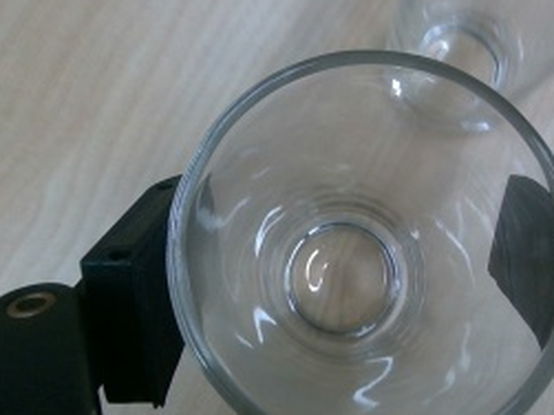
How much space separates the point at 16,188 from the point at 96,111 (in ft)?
0.145

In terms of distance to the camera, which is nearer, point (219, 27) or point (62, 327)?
point (62, 327)

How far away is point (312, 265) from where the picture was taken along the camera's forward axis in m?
0.179

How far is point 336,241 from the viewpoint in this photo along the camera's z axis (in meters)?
0.177

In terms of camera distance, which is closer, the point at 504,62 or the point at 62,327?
the point at 62,327

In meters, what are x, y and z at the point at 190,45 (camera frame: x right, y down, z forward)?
(-0.037, -0.070, 0.207)

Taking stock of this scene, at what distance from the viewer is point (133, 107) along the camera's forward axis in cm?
20.4

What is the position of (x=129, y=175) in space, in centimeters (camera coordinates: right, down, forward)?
(-5.9, -1.3, 19.8)

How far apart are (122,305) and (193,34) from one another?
161mm

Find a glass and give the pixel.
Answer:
[371,257]

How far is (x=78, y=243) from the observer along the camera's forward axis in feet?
0.639

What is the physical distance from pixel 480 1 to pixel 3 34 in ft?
0.652

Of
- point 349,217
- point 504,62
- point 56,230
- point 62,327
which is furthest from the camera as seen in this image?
point 56,230

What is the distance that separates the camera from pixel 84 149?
0.663 feet

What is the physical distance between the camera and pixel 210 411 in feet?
0.589

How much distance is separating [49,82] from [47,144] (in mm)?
28

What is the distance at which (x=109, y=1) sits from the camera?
8.44 inches

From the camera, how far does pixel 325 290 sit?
0.581 feet
